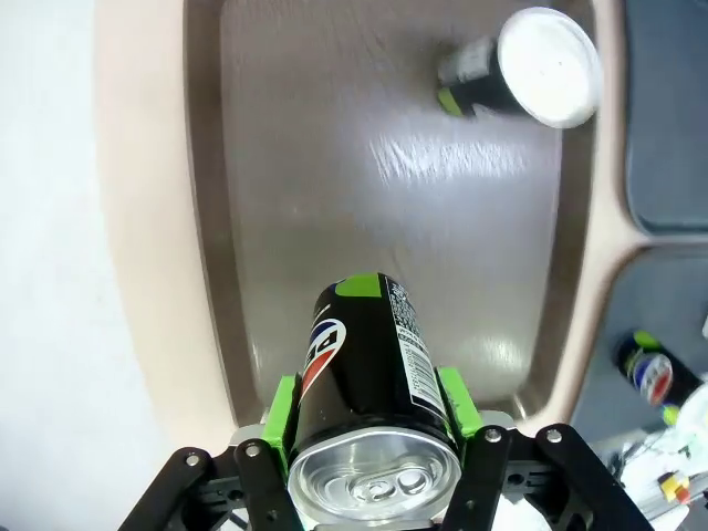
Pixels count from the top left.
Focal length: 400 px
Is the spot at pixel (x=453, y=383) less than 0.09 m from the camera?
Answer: no
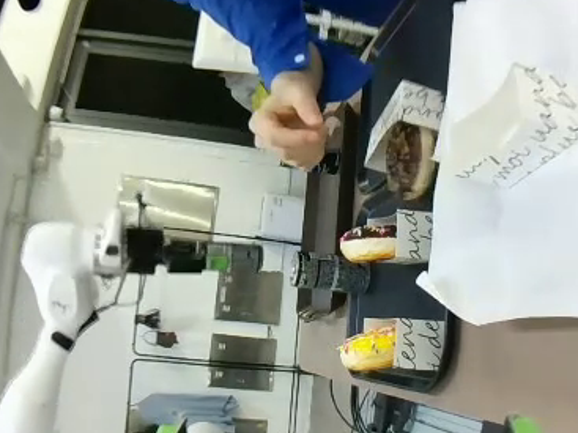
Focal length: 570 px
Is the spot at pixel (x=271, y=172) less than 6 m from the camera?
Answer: yes
